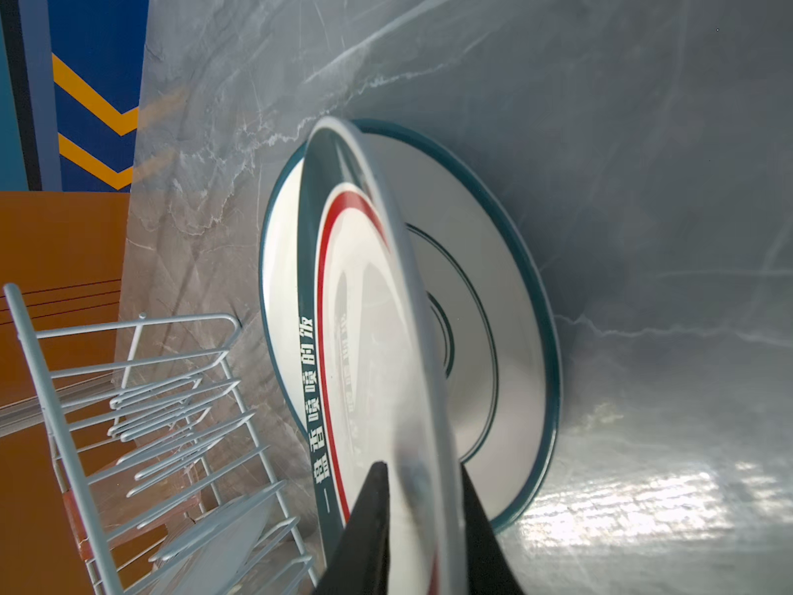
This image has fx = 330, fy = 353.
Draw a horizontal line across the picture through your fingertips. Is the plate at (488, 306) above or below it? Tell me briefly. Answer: The plate at (488, 306) appears above the fingertips in the picture.
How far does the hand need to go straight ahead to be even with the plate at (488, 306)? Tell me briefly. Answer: The plate at (488, 306) is 0.045 m ahead.
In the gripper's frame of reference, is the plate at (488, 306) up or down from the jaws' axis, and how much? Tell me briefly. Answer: Shift 0.026 m up.
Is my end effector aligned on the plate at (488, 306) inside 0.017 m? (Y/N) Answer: N.
